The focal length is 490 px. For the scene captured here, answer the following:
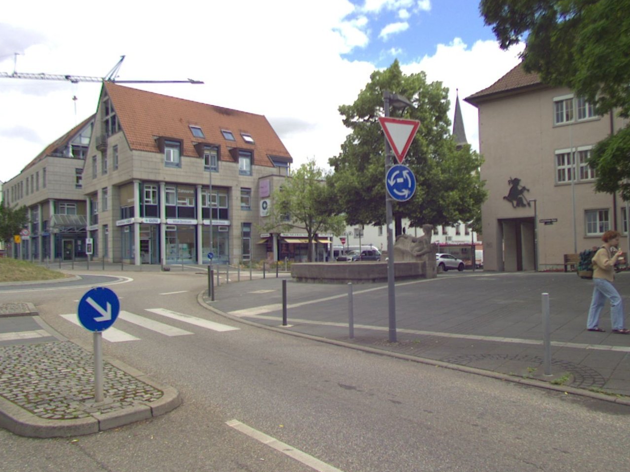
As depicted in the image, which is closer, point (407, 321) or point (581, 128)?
point (407, 321)

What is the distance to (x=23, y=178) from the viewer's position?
61.2 meters

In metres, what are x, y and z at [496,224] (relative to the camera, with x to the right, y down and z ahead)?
(12.18, -0.75, 32.62)

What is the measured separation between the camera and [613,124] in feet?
92.7

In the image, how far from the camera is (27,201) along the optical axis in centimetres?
5943

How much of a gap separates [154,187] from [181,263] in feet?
30.2

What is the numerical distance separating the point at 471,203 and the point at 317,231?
20.3 metres

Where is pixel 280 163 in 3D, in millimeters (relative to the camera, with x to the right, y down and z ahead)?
(-3653, -7600, 52886)

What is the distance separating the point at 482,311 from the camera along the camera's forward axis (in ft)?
36.0

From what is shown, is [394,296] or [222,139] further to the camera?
[222,139]

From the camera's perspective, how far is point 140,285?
24.2m

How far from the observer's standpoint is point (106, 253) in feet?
151

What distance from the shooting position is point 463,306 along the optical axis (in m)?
12.1

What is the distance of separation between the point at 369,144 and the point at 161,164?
21504mm

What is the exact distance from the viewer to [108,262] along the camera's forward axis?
147 ft

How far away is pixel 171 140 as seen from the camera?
45.5 metres

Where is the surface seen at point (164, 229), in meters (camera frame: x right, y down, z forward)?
(-13.09, -0.53, 43.09)

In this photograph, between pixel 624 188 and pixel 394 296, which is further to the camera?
pixel 624 188

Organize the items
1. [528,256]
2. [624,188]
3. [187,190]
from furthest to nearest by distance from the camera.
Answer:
[187,190] → [528,256] → [624,188]

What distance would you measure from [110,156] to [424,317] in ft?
134

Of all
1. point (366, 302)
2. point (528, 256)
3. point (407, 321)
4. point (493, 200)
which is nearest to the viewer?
point (407, 321)

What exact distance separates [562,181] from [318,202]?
15.2m

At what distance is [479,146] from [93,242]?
126 feet
